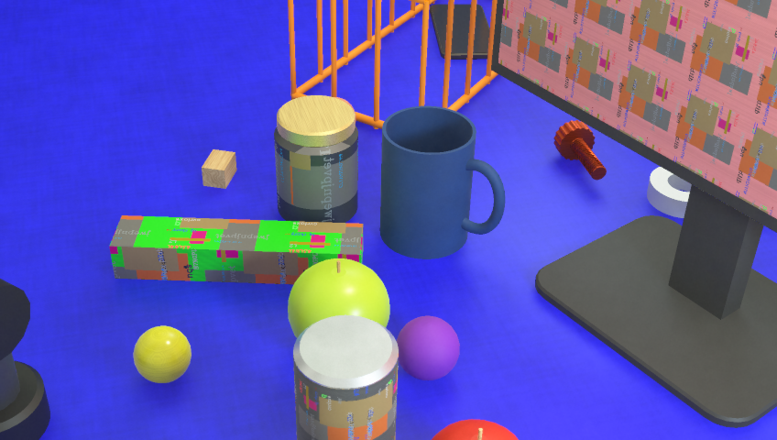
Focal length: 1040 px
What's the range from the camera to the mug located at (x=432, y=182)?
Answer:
0.873 metres
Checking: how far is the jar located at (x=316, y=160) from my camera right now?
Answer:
0.900 metres
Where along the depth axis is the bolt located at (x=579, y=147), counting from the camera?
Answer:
1.031 metres
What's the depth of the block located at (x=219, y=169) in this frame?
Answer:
0.992 metres
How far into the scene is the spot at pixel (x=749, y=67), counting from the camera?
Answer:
0.728 metres
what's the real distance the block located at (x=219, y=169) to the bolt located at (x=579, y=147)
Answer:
0.353 metres
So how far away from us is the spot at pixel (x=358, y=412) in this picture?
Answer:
0.640 metres
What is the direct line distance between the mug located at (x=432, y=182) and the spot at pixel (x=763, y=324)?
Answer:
0.293 metres
